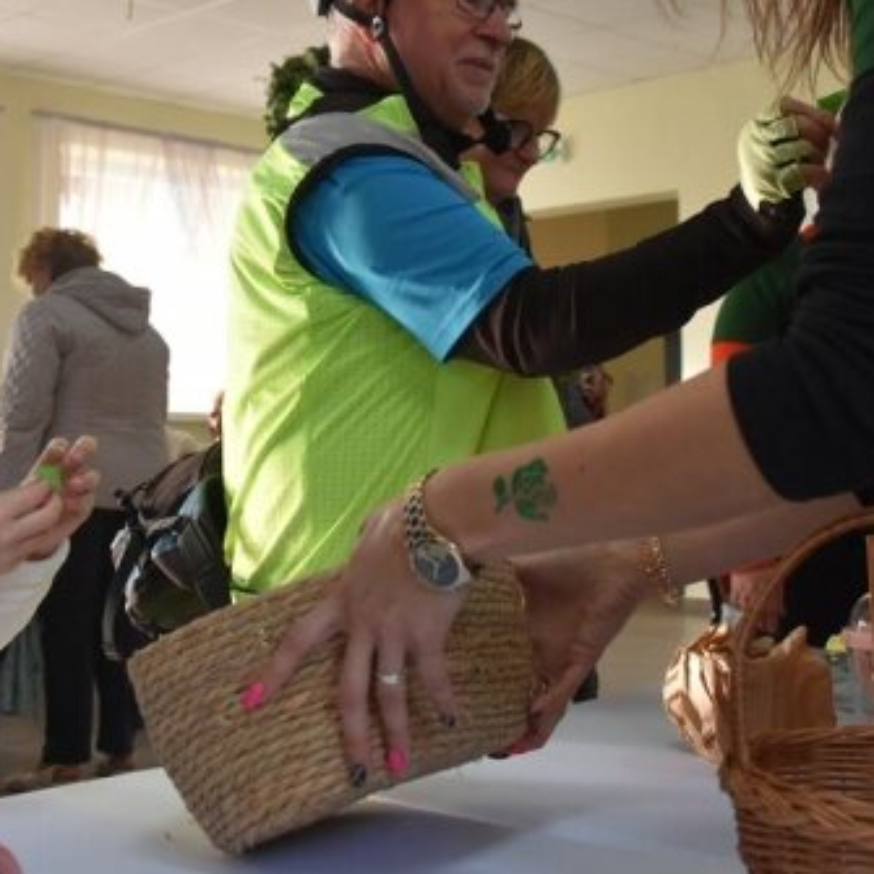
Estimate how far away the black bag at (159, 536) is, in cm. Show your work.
Edge pixels: (220, 439), (109, 656)
Actual size ≈ 29.7 cm
Size in pixels = sqrt((220 - 109)^2 + (656 - 439)^2) = 244 px
Focal length ≈ 1530 px
Depth = focal length * actual size / size in pixels = 1530 * 29.7 / 244 = 186.2 cm
